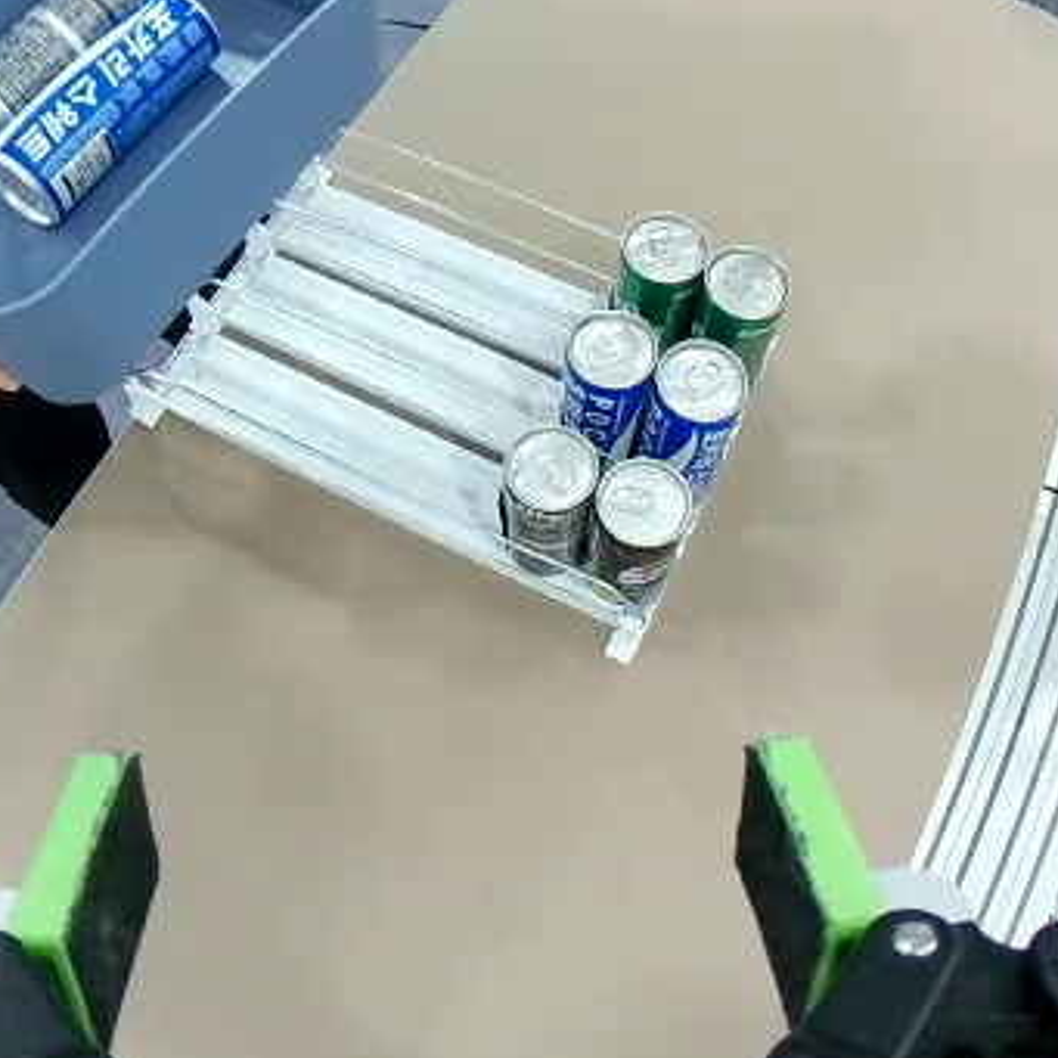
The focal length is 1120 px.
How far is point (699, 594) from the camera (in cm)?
69.6
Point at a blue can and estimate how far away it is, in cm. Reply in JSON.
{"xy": [116, 91], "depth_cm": 53.5}
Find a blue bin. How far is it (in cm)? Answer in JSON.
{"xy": [60, 302], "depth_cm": 45.5}
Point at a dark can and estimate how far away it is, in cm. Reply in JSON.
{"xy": [640, 501], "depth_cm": 59.3}
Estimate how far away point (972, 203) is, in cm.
82.6
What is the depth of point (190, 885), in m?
0.626
